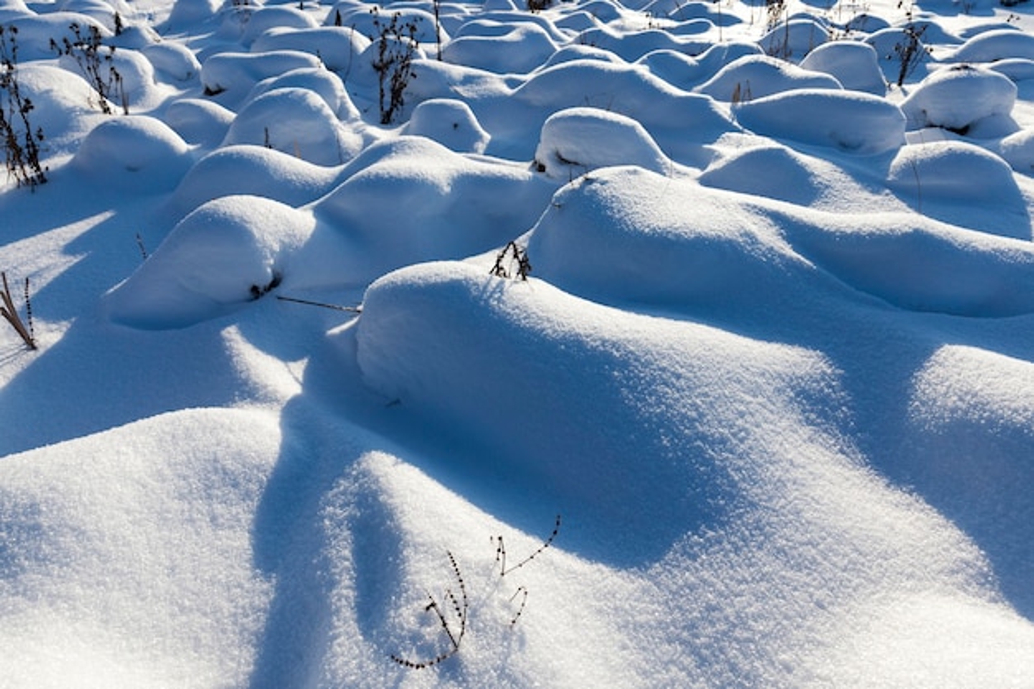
Prompt: Guess the length of the thin twig @ (322,304). A rough figure will do.
Response: About 0.2 m.

Prompt: How far from the camera would you say the thin twig @ (322,304) is? A rough figure will do.
Response: About 1.8 m.

